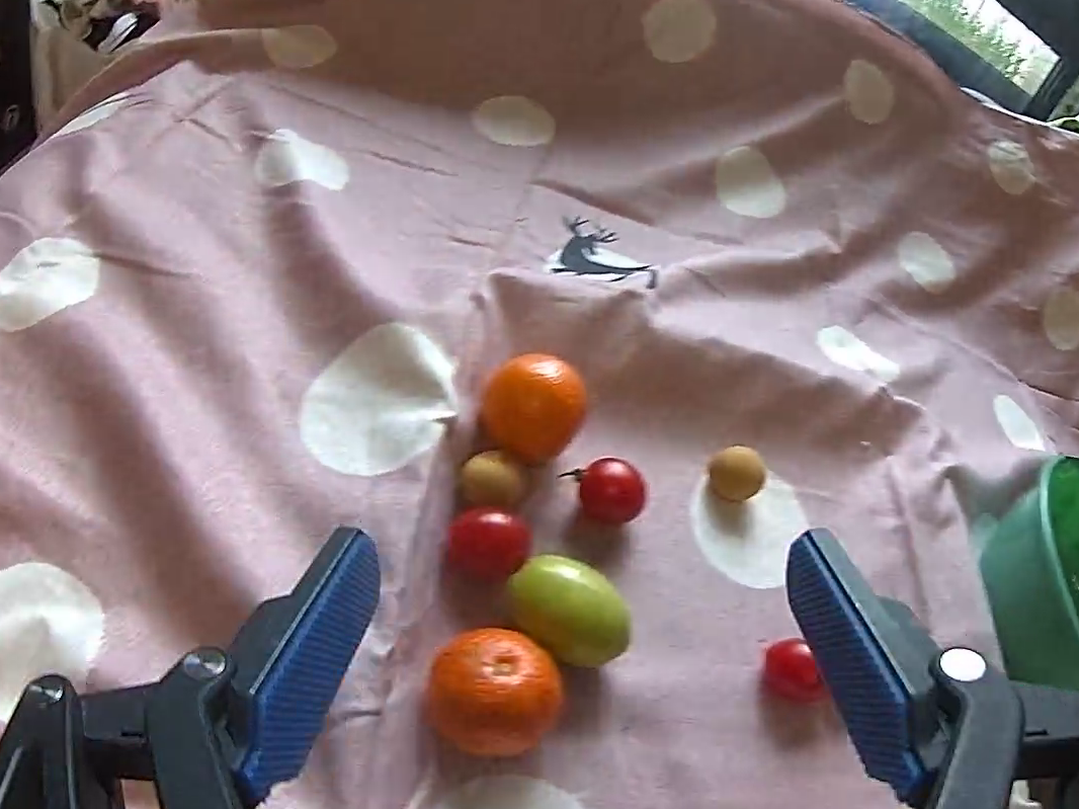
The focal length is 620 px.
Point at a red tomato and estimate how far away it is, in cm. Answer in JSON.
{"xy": [489, 542], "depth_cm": 21.5}
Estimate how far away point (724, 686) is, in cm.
22.5
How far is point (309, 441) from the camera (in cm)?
22.1
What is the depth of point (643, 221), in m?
0.434
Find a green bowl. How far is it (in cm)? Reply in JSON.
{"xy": [1069, 542], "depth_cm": 33.1}
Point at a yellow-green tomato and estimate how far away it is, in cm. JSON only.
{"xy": [563, 600], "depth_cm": 19.9}
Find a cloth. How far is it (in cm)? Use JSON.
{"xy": [225, 322], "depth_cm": 24.6}
